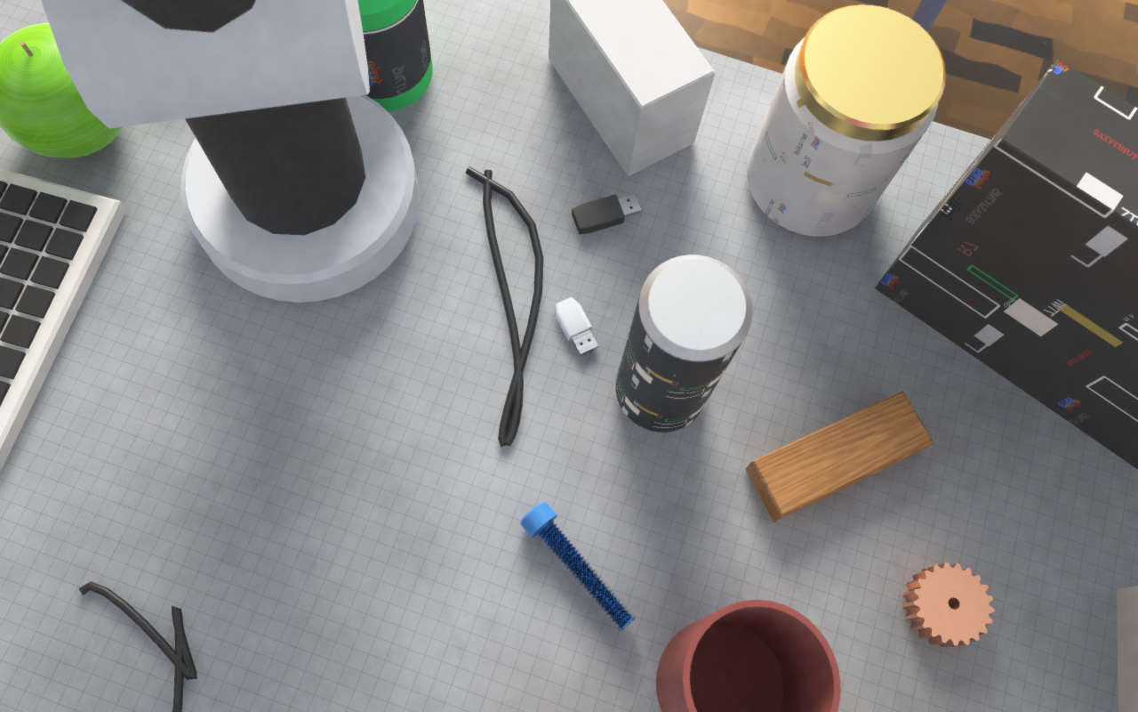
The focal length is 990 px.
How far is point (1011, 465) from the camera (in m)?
0.576
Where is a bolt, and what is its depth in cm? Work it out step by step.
Pixel: (573, 562)
Edge pixels: (531, 511), (628, 624)
Span in the image = √((628 - 531)² + (624 - 511)²) = 149 px
Physical span ≈ 7.9 cm
Depth = focal length × physical span / span in the image = 990 × 7.9 / 149 = 52.5 cm
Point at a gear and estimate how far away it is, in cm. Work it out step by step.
Pixel: (948, 605)
Edge pixels: (905, 615), (990, 595)
Span in the image = √((990 - 905)² + (615 - 595)²) = 87 px
Physical span ≈ 4.6 cm
Depth = focal length × physical span / span in the image = 990 × 4.6 / 87 = 52.3 cm
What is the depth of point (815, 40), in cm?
52.0
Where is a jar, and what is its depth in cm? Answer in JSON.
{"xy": [845, 118], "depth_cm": 50.6}
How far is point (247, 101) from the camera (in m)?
0.427
